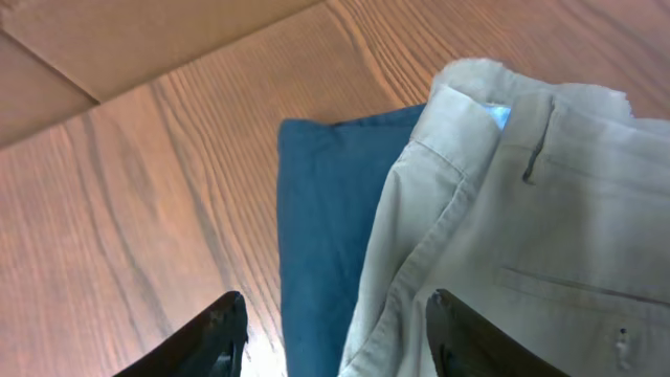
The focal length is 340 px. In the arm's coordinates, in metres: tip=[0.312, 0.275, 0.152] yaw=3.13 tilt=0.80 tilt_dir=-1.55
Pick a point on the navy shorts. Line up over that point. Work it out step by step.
Navy shorts: pixel (314, 230)
Spot straight below the gripper: (343, 311)
Error right in the picture ≈ -0.023 m
Error up in the picture ≈ 0.059 m
Picture right, in the arm's axes = (cos(yaw), sin(yaw)) = (cos(3.13), sin(3.13)) = (-1.000, 0.012)
Picture up, in the arm's axes = (-sin(yaw), cos(yaw)) = (-0.012, -1.000)
Move = error right × picture right + error up × picture up = -0.023 × (-1.000, 0.012) + 0.059 × (-0.012, -1.000) = (0.022, -0.059) m
New position = tip + move = (0.312, 0.275) + (0.022, -0.059) = (0.334, 0.216) m
Length of the move = √(0.022² + (-0.059)²) = 0.063 m
Lined up before moving (within 0.02 m)? 0.063 ≥ 0.02, so no
